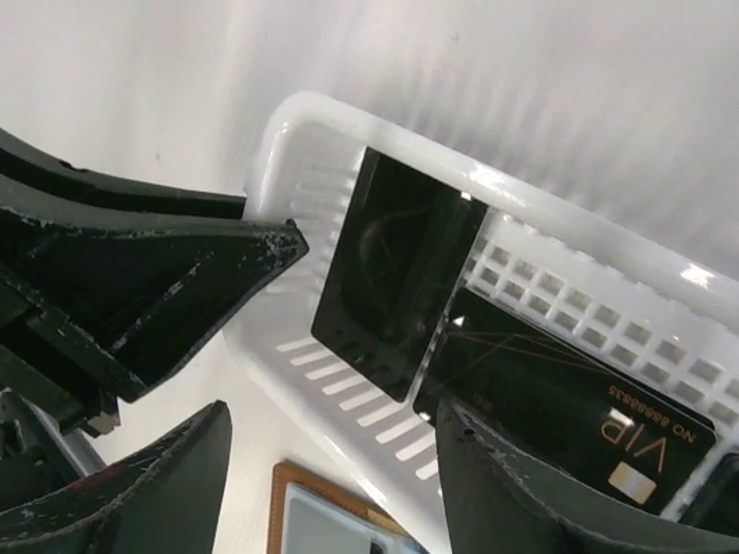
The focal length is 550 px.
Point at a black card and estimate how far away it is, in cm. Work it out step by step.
Location: (581, 416)
Endpoints: (437, 349), (688, 475)
Span in the image = √((688 − 437)² + (475 − 349)²) = 281 px
Physical span ≈ 8.5 cm
Depth = focal length × physical span ÷ span in the image = 550 × 8.5 ÷ 281 = 16.6 cm
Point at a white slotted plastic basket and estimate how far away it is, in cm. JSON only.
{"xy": [697, 335], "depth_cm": 14.8}
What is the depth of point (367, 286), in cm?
21.6
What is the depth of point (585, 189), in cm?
16.5
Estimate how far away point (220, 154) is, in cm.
27.2
